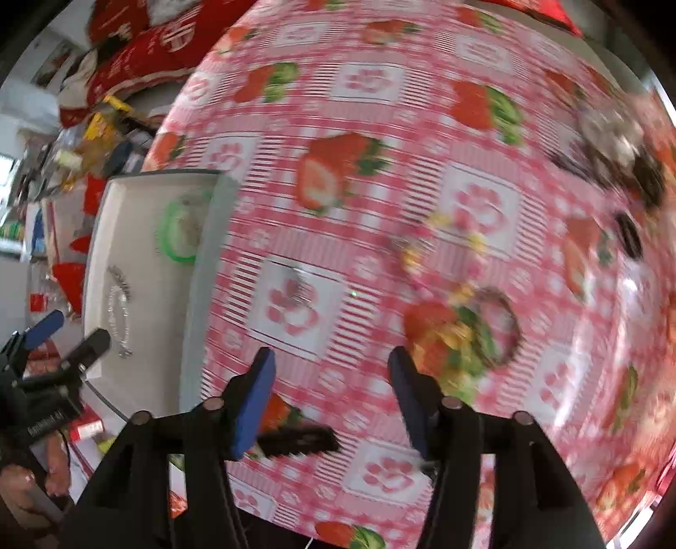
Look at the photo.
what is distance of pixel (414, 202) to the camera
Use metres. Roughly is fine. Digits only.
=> 0.20
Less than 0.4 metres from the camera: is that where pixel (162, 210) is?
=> Yes
